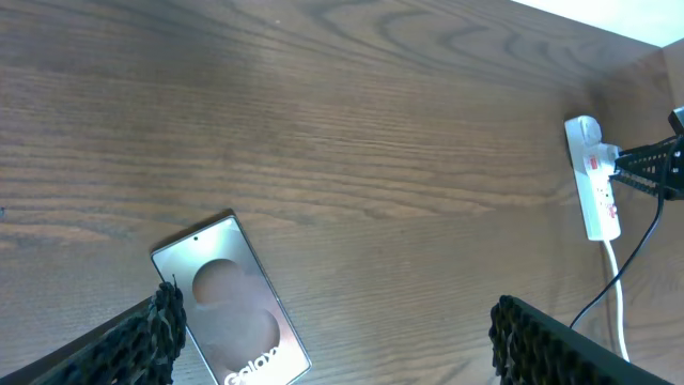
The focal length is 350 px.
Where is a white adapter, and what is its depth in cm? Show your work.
Location: (594, 155)
Edges: (587, 115), (612, 238)
Span in the image = √((612 - 587)² + (238 - 115)²) = 126 px
True span ≈ 20.4 cm
Depth = focal length × true span / span in the image = 350 × 20.4 / 126 = 56.7 cm
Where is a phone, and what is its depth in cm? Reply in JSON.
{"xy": [241, 330], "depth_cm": 30.8}
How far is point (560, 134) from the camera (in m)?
0.581
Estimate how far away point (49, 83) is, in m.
0.284
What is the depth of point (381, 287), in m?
0.386
